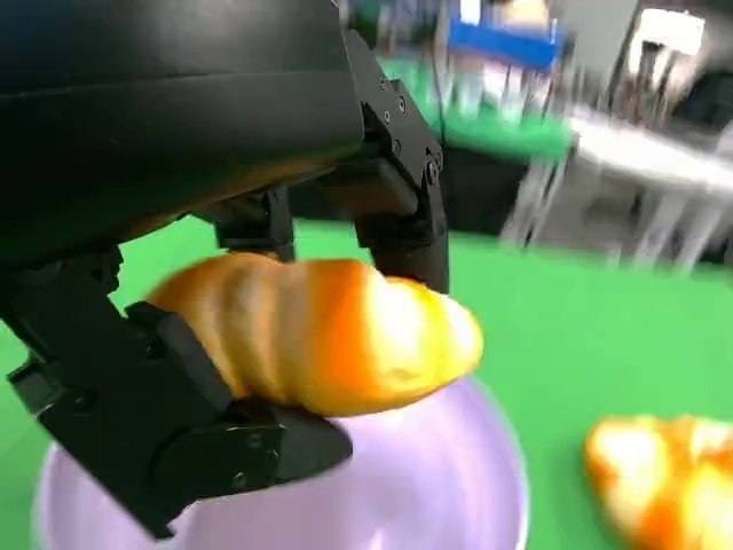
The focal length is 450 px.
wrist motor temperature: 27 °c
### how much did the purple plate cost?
i can't tell its price from the photo.

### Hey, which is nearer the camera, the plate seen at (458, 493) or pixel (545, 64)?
the plate seen at (458, 493)

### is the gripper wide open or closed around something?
it's closed around something.

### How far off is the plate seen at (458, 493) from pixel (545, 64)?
35.4 in

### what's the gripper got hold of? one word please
croissant

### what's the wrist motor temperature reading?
27 °c

